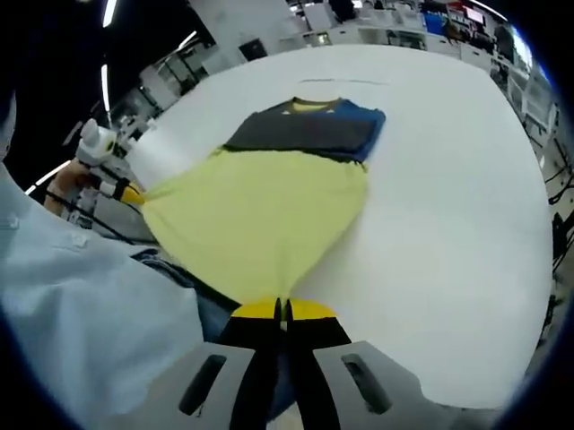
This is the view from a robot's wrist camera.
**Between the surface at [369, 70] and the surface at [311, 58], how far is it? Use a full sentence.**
Measured in 3D, the distance from the surface at [311, 58] to the surface at [369, 70] is 38.3cm.

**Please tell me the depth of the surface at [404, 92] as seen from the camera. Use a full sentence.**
As far as I can tell, the surface at [404, 92] is 31.6cm from the camera.

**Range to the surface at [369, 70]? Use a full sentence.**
In this image, the depth of the surface at [369, 70] is roughly 42.8cm.

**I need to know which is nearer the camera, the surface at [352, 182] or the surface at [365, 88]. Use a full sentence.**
For the surface at [352, 182] versus the surface at [365, 88], closer to the camera is the surface at [352, 182].

